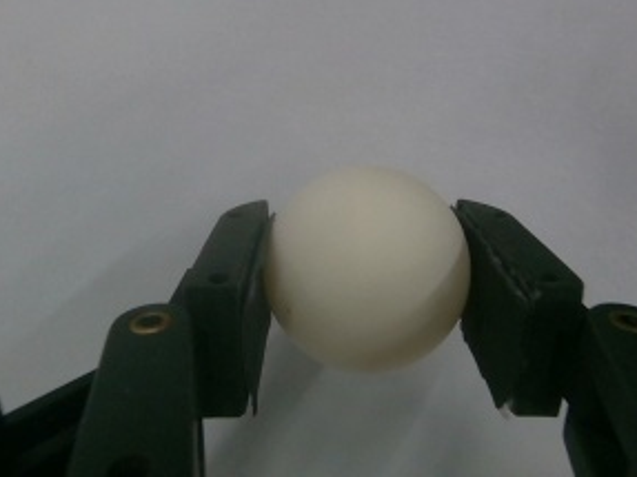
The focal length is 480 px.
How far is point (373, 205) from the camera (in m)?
0.071
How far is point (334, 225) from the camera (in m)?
0.070
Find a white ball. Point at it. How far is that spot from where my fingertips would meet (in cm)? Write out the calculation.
Where the fingertips would meet: at (356, 242), depth ≈ 11.4 cm
White ball: at (369, 271), depth ≈ 6.8 cm
Ahead = object depth − fingertip depth = 6.8 − 11.4 = -4.6 cm
Right of the fingertips ≈ -0.2 cm
Down from the fingertips ≈ 0.1 cm
Total distance = √(ahead² + right² + down²) = √((-4.6)² + (-0.2)² + 0.1²) = 4.6 cm
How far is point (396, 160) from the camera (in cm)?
16.9
